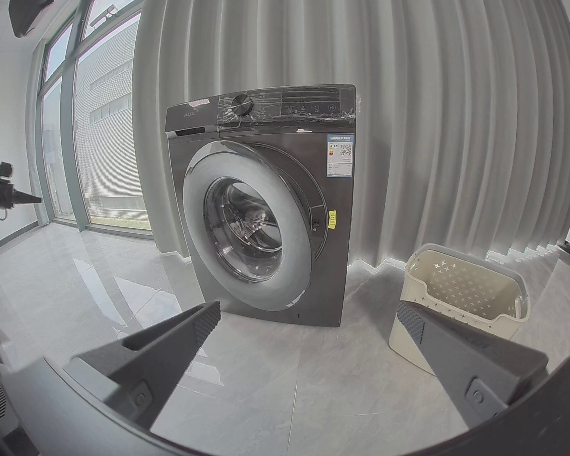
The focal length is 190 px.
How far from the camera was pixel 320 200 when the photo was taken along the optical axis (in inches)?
20.31

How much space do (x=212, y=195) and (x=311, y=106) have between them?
0.396 meters

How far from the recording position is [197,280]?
1.057 m

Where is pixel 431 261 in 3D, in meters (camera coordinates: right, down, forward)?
(0.533, 0.137, 0.587)

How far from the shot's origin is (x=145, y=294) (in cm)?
92.9

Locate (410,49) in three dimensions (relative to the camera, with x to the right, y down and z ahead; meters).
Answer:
(0.584, -0.851, 0.560)

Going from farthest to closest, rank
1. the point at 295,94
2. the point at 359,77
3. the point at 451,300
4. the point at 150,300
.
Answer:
the point at 150,300
the point at 359,77
the point at 451,300
the point at 295,94

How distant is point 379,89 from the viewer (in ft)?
2.260

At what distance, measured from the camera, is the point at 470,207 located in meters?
0.802

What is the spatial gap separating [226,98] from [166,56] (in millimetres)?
817

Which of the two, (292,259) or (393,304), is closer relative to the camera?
(292,259)

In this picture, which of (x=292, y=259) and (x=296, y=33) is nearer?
(x=292, y=259)

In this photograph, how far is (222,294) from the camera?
777 millimetres

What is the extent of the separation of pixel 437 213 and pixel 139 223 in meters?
2.395

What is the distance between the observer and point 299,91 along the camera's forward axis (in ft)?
1.343

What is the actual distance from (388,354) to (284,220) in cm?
62.4

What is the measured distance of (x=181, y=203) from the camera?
0.639 metres

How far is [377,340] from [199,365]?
0.662m

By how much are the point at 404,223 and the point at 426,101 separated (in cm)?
66.1

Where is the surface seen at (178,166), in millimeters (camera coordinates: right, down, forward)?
(-357, -193, 582)

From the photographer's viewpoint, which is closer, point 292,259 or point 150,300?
point 292,259

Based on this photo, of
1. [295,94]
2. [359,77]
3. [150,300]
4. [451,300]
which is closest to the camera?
[295,94]

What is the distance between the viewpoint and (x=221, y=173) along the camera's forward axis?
492 millimetres
